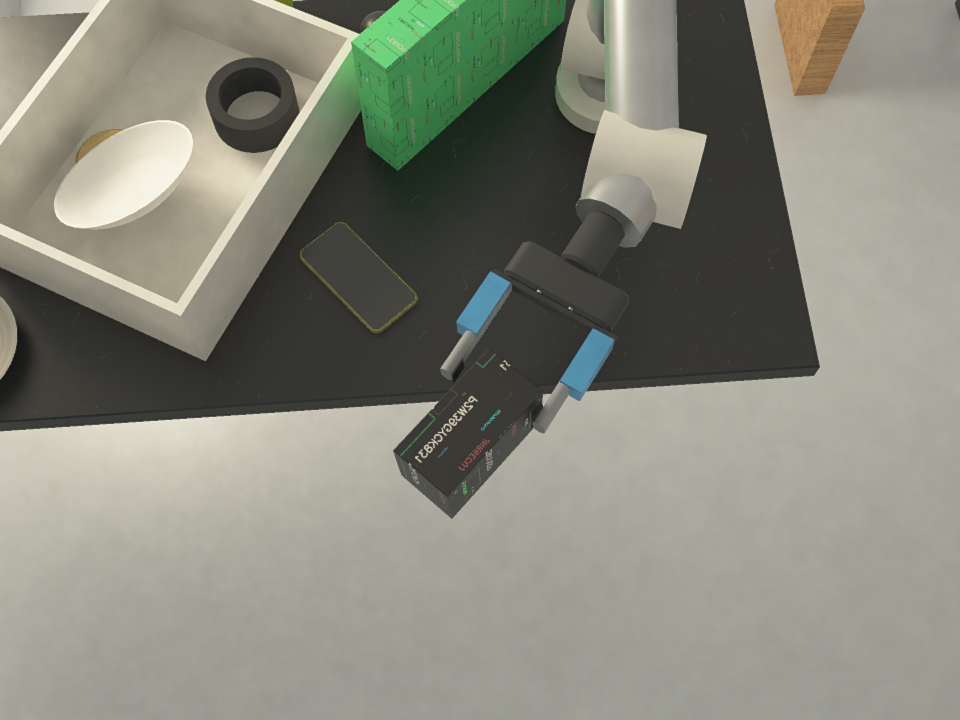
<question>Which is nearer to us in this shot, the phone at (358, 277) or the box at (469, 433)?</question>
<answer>the box</answer>
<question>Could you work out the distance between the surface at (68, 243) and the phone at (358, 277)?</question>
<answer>35cm</answer>
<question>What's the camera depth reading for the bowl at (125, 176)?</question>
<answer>135cm</answer>
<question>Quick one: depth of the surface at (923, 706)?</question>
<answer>197cm</answer>
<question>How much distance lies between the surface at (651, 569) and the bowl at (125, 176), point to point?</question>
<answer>117cm</answer>
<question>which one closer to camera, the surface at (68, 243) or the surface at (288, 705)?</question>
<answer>the surface at (68, 243)</answer>
